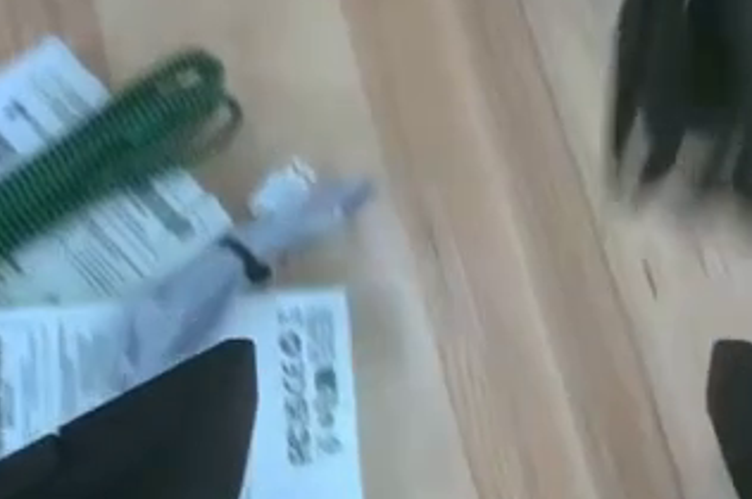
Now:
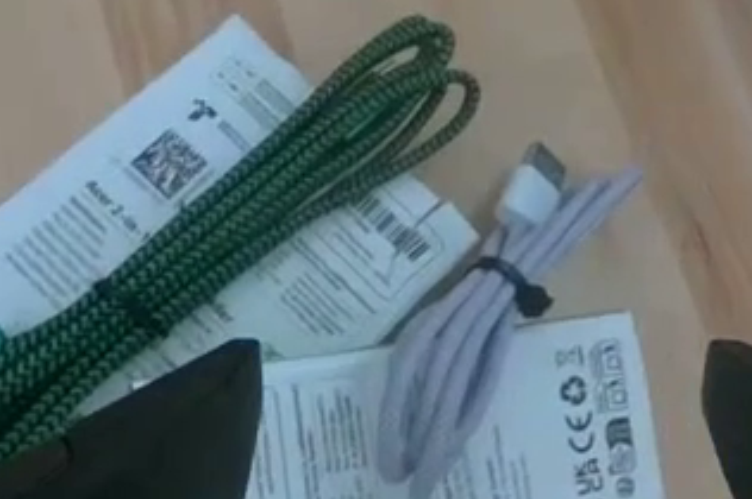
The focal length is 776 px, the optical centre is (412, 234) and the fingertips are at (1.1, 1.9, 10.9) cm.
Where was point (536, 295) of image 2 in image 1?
[259, 269]
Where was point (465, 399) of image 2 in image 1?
[194, 344]
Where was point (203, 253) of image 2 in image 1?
[4, 220]
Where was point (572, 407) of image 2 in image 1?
[288, 357]
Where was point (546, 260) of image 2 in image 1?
[275, 245]
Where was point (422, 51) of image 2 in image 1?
[201, 76]
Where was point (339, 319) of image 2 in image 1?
[113, 279]
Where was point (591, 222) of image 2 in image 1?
[324, 217]
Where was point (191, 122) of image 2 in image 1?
[7, 117]
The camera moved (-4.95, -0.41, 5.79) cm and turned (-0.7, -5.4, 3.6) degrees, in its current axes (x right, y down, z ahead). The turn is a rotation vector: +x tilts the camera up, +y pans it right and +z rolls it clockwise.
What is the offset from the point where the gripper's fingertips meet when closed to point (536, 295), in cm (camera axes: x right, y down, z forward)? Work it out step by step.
Same point in image 1: (259, 269)
Lens distortion: small
With the camera's turn undone = (259, 269) rotated by (0.7, 5.4, -3.6) degrees = (336, 266)
Parallax in x = 336 - 536 = -200 px
Pixels from centre = 336 - 412 = -76 px
Depth = (focal length * move right - pixels from centre * move ahead) / parallax = (776 * (-4.95) - (-76) * 5.79) / (-200) = (-3841.2 - (-440.04)) / (-200) = -3401.16 / (-200) = 17.0 cm
Right of the camera = (x - centre x) * depth / focal length = (536 - 412) * 17.0 / 776 = 2.7 cm
Down from the camera = (y - centre y) * depth / focal length = (295 - 234) * 17.0 / 776 = 1.3 cm
From the fingertips = (right, down, depth) - fingertips = (2.7, 1.3, 17.0) - (1.1, 1.9, 10.9) = (1.6, -0.6, 6.1) cm
Between the fingers? no
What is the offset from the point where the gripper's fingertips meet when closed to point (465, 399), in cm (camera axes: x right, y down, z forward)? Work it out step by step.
Same point in image 1: (194, 344)
Lens distortion: small
With the camera's turn undone = (194, 344) rotated by (0.7, 5.4, -3.6) degrees = (278, 343)
Parallax in x = 278 - 465 = -187 px
Pixels from centre = 278 - 412 = -134 px
Depth = (focal length * move right - pixels from centre * move ahead) / parallax = (776 * (-4.95) - (-134) * 5.79) / (-187) = (-3841.2 - (-775.86)) / (-187) = -3065.34 / (-187) = 16.4 cm
Right of the camera = (x - centre x) * depth / focal length = (465 - 412) * 16.4 / 776 = 1.1 cm
Down from the camera = (y - centre y) * depth / focal length = (399 - 234) * 16.4 / 776 = 3.5 cm
From the fingertips = (right, down, depth) - fingertips = (1.1, 3.5, 16.4) - (1.1, 1.9, 10.9) = (0.0, 1.6, 5.5) cm
Between the fingers? no
